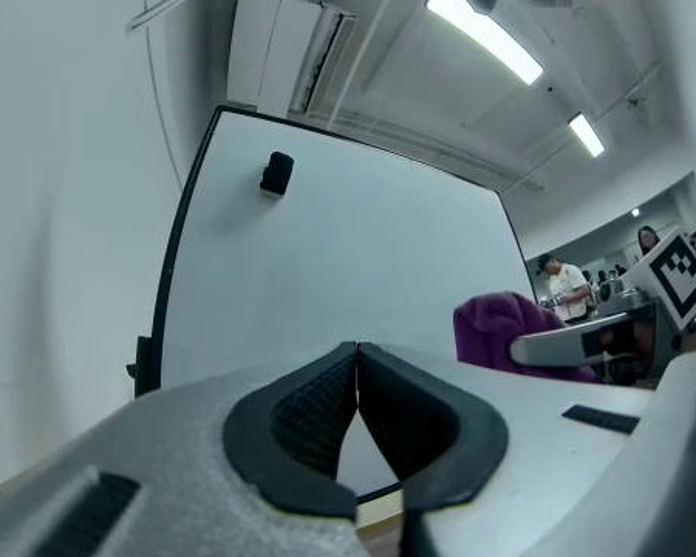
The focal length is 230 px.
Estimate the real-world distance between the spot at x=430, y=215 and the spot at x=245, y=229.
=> 0.52 meters
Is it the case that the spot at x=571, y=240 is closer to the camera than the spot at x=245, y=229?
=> No
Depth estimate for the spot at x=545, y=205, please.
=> 3.66 meters
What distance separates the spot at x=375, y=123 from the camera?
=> 2.24 meters
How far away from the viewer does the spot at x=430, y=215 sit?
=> 0.66 meters
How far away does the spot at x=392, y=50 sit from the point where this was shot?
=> 1.40 meters
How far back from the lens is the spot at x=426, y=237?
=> 0.63 meters
